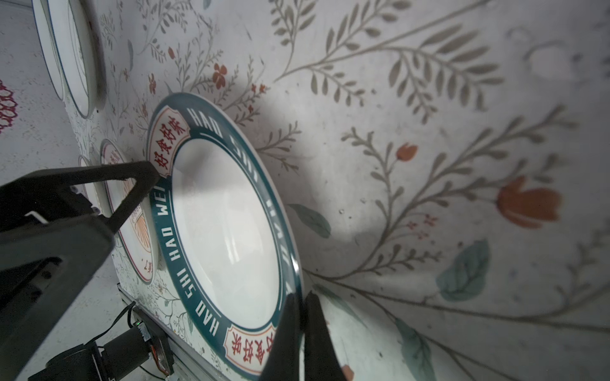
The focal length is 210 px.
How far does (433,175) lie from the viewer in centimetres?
7.0

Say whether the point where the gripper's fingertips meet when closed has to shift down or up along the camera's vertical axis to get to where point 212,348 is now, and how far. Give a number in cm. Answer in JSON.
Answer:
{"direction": "down", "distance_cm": 7.0}

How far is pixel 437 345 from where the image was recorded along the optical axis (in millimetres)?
81

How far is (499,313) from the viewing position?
0.218 ft

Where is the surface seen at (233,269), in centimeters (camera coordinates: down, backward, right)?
(5.6, -15.5, -5.0)

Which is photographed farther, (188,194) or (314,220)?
(188,194)

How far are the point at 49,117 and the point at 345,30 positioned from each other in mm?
847

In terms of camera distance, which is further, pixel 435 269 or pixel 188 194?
pixel 188 194

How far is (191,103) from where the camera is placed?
0.125 meters

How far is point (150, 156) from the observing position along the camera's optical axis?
0.580 ft

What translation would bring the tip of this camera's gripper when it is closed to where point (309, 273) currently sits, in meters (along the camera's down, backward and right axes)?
(-0.007, -0.019, 0.003)

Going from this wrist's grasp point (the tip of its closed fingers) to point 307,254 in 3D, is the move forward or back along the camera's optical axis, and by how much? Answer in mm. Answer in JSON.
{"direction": "forward", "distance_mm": 17}

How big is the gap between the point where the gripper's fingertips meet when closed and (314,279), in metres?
0.020

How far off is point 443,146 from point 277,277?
10.4 centimetres

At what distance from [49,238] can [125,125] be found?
0.239 m

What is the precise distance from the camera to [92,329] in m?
0.586

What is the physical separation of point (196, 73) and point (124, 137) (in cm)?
20.8

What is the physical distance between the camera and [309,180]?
4.01 inches

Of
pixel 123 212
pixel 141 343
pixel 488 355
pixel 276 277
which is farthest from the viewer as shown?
pixel 141 343

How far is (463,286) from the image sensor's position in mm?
71

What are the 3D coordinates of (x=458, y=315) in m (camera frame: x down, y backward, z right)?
(0.042, -0.074, 0.054)

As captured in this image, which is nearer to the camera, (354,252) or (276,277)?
(354,252)

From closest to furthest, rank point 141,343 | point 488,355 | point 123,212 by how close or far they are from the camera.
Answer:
point 488,355 < point 123,212 < point 141,343

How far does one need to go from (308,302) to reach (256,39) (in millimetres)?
116

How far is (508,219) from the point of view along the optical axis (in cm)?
6.1

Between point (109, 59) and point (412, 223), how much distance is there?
1.144ft

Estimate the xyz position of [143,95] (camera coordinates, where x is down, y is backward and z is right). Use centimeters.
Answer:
(-8.3, -20.6, -15.3)
